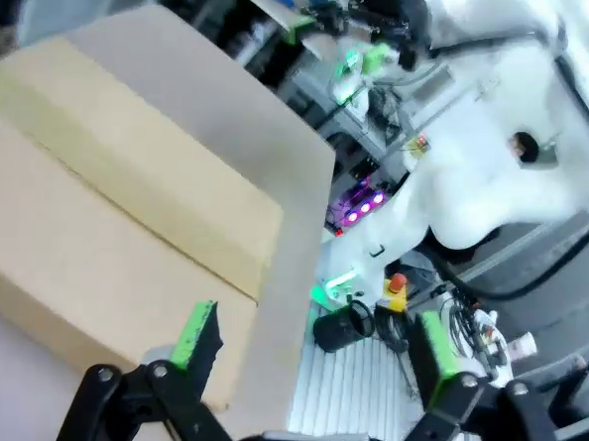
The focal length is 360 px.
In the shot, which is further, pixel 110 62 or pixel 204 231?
pixel 110 62

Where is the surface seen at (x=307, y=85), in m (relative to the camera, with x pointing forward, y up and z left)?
(1.543, 0.607, -0.061)

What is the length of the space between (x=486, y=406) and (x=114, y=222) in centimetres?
26.9

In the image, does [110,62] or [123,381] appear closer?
[123,381]

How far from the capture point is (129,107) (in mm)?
334

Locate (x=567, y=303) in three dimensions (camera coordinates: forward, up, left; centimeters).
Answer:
(208.4, -61.0, -204.3)

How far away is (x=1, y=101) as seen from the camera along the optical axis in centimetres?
22.6

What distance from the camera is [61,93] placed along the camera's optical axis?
279 millimetres

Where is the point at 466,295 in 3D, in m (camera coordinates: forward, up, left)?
(1.076, -0.246, -0.567)

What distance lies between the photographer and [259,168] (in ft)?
2.061

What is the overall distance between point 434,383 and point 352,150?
7.036ft

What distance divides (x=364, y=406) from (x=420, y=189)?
0.472 metres

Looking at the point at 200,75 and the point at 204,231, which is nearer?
the point at 204,231

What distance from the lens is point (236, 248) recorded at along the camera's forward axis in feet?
1.105

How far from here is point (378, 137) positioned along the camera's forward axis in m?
1.735

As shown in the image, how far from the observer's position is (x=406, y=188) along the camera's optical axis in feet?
2.261

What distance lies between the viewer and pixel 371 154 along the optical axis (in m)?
1.722

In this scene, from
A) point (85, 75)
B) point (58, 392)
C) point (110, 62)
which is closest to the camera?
point (58, 392)

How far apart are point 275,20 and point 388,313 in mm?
1291

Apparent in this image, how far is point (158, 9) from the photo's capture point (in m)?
0.710

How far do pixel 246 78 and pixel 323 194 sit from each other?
330mm

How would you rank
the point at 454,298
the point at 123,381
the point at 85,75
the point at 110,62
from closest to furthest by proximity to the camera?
the point at 123,381, the point at 85,75, the point at 110,62, the point at 454,298

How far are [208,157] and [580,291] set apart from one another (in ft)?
9.253
